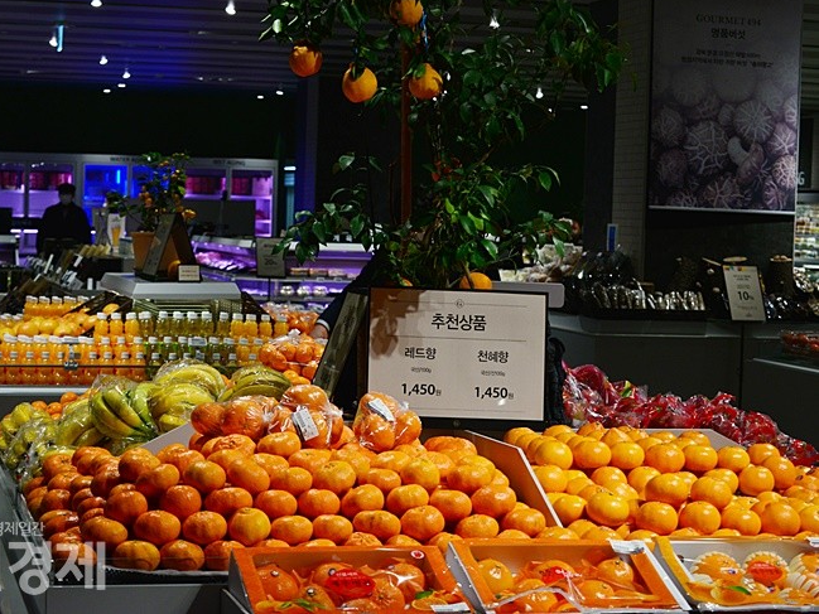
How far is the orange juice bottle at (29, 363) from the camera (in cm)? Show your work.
Edge pixels: (27, 351), (30, 384)
Actual size ≈ 15.8 cm
Apparent size = √((30 - 27)² + (384 - 351)²) = 33 px
Focal length ≈ 1320 px
Distance from the camera = focal length × actual size / apparent size = 1320 × 15.8 / 33 = 632.0 cm
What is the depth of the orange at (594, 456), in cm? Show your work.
Edge pixels: (572, 454), (611, 454)
Actual size ≈ 9.4 cm
Apparent size = 611 - 572 = 39 px
Distance from the camera = focal length × actual size / apparent size = 1320 × 9.4 / 39 = 318.2 cm
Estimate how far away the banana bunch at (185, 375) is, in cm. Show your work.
Edge pixels: (159, 368), (226, 385)
Actual size ≈ 21.1 cm
Apparent size = √((226 - 159)² + (385 - 368)²) = 69 px
Distance from the camera = focal length × actual size / apparent size = 1320 × 21.1 / 69 = 403.7 cm
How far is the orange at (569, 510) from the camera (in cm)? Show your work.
Edge pixels: (553, 504), (585, 504)
Actual size ≈ 7.3 cm
Apparent size = 585 - 553 = 32 px
Distance from the camera = focal length × actual size / apparent size = 1320 × 7.3 / 32 = 301.1 cm
